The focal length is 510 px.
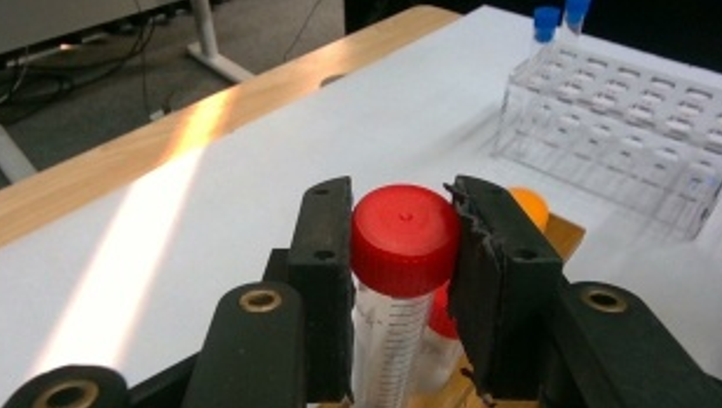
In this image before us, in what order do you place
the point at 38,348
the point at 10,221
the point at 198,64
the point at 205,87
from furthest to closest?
the point at 198,64 → the point at 205,87 → the point at 10,221 → the point at 38,348

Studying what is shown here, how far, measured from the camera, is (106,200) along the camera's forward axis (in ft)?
1.220

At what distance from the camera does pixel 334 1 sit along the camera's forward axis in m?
2.358

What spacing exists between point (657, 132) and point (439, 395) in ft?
0.808

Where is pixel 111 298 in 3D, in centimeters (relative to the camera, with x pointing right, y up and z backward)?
(-15.1, -5.8, -30.5)

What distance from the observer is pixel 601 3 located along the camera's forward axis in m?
1.019

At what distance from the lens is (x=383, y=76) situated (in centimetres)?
51.9

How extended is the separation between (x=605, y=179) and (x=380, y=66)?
261 mm

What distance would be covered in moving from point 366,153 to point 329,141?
0.118 ft

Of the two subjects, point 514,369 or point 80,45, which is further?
point 80,45

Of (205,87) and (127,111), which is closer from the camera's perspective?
(127,111)

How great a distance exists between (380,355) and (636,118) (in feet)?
0.985

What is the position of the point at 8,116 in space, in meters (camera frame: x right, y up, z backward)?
(-1.144, 0.285, -1.623)

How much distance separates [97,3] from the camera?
1.541 meters

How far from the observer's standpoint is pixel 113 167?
0.434 m

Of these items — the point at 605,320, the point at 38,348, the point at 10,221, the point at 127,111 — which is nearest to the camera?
the point at 605,320

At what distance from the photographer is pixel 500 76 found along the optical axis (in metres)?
0.520

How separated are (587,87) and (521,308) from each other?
1.085ft

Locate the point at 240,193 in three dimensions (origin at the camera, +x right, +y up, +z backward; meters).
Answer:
(-0.090, 0.008, -0.379)

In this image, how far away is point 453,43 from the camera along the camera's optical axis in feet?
1.890

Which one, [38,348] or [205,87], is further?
[205,87]

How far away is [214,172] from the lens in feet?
1.307

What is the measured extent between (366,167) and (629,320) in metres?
0.341
